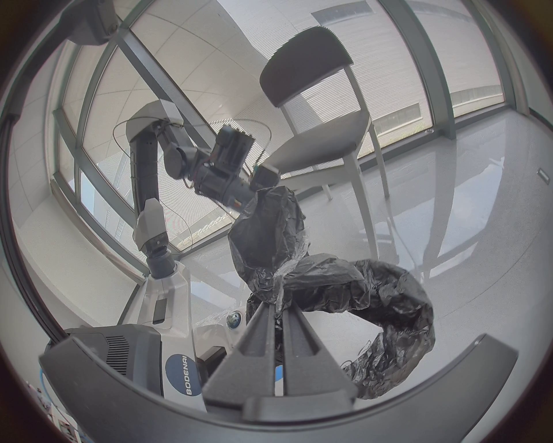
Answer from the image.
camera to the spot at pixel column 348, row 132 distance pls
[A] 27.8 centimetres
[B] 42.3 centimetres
[A] 27.8 centimetres
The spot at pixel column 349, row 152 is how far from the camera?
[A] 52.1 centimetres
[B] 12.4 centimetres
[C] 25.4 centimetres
[C] 25.4 centimetres
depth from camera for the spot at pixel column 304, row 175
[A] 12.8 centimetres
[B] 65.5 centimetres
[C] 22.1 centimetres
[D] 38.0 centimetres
[D] 38.0 centimetres
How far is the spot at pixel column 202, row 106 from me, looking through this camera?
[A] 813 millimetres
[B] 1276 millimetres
[A] 813 millimetres
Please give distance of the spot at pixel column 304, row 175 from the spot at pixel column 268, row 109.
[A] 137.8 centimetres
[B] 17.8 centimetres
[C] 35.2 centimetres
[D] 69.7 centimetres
[D] 69.7 centimetres
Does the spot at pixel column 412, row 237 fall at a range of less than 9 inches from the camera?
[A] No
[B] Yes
[A] No
